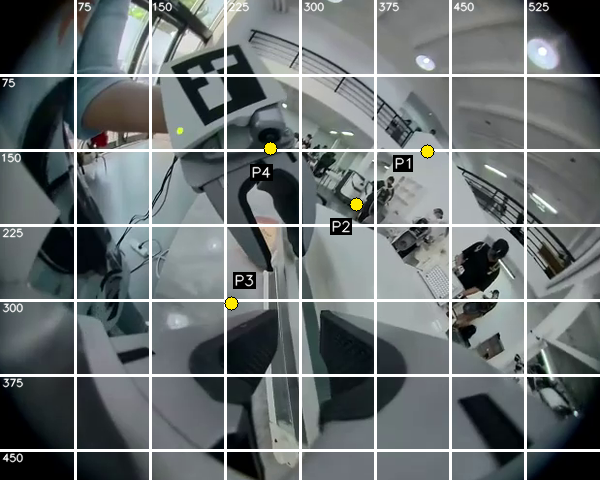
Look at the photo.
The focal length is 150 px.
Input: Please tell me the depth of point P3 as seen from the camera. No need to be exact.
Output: ~1 ft.
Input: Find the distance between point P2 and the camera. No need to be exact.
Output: ~15 ft.
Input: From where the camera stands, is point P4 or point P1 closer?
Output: Point P4.
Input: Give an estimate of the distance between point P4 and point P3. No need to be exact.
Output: ~1 ft.
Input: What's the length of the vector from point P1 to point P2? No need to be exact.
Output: ~9 ft.
